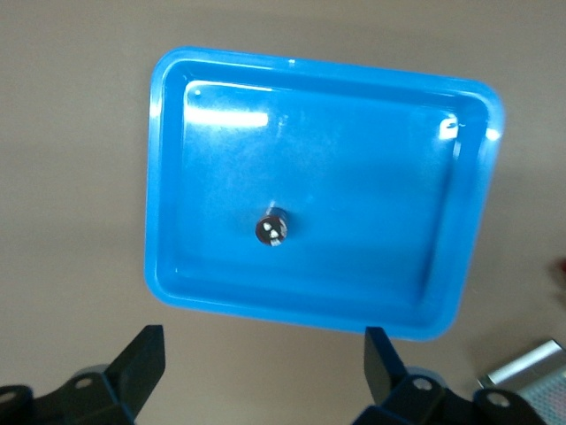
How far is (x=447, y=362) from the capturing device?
0.403 meters

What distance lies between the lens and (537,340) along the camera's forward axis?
39.2 centimetres

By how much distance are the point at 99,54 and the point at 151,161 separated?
0.124 metres

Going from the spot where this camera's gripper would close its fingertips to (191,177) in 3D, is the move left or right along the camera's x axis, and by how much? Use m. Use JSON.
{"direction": "left", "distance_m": 0.092}

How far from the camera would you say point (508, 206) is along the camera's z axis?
0.362 metres

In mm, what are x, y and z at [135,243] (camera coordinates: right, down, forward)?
(-171, 30, 390)

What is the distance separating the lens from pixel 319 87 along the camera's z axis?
0.337 meters

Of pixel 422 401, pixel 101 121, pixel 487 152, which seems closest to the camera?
pixel 422 401

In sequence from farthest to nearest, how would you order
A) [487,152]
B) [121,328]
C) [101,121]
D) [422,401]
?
[121,328] > [101,121] > [487,152] > [422,401]

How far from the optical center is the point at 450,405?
0.329ft

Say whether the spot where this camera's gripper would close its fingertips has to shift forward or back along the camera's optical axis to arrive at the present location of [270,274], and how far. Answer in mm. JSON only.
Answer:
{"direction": "forward", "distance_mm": 226}

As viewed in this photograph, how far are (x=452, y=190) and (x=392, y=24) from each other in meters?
0.177

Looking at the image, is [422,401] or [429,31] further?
[429,31]

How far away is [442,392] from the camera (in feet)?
0.333

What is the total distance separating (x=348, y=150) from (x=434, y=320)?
0.665 ft

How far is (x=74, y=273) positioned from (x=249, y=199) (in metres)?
0.228

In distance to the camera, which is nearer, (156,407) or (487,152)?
(487,152)

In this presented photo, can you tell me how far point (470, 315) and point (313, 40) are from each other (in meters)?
0.345

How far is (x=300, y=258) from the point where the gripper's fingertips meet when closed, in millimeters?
222

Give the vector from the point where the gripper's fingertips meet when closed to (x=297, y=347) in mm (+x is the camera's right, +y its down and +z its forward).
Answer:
(24, 94, 244)

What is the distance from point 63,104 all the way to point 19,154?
7.8 cm

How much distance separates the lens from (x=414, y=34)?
0.332 meters

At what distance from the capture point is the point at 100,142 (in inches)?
14.47

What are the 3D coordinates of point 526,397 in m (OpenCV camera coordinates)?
(0.255, 0.192, 0.361)

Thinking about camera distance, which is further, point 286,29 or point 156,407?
point 156,407

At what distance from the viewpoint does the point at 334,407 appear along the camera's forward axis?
1.389 feet

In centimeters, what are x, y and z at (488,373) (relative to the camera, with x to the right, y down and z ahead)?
(24.1, 18.6, 40.3)
